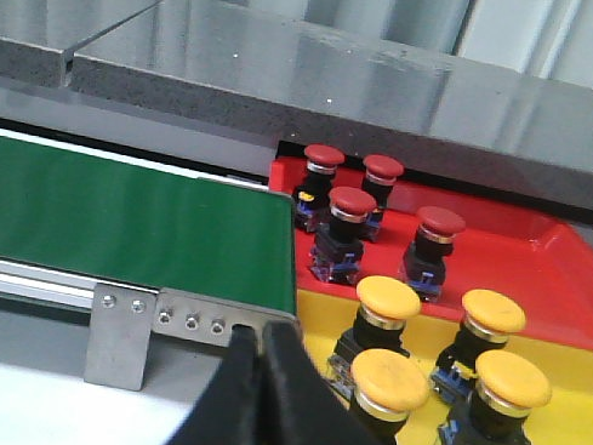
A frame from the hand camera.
depth reading for the surface at <118, 354> = 33.1 cm
proximity winner the surface at <12, 358> vs the surface at <483, 152> = the surface at <12, 358>
depth of the surface at <331, 426> = 7.9 cm
measured distance the surface at <331, 426> to the surface at <118, 354> = 27.6 cm
estimated depth of the surface at <175, 211> = 39.6 cm
farther object (the surface at <46, 198> | the surface at <389, 28>) = the surface at <389, 28>
